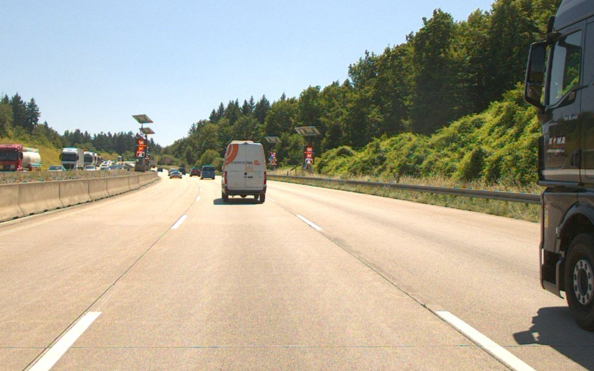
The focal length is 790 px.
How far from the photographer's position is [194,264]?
12702mm

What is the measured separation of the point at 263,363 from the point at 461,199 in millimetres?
28245

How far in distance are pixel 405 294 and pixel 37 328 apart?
441 centimetres

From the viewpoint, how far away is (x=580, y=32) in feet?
25.7

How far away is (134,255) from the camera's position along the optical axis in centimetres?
1395

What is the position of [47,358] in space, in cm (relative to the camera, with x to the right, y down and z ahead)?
(-203, 134, 635)

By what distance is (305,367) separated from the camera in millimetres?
6143

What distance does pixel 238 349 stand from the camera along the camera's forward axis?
22.1 feet

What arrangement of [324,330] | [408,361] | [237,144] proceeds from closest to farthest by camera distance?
[408,361], [324,330], [237,144]

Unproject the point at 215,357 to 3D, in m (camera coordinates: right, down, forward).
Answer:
(-0.67, 1.35, 6.49)

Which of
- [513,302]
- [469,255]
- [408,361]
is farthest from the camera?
[469,255]

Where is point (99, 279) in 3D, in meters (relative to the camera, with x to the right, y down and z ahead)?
(-2.76, 1.25, 10.88)

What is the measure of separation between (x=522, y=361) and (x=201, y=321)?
319cm

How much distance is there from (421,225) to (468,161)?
69.4 ft

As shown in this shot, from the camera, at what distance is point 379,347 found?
6.91m

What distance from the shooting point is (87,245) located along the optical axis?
1574 centimetres

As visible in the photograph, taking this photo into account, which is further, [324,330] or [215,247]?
[215,247]

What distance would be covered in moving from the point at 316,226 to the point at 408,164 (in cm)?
3503

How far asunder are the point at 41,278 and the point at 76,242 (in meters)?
5.54

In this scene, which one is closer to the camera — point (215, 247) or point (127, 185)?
point (215, 247)

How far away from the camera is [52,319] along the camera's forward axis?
7.98 metres

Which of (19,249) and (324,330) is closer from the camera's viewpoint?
(324,330)

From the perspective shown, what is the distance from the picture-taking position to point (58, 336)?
721cm
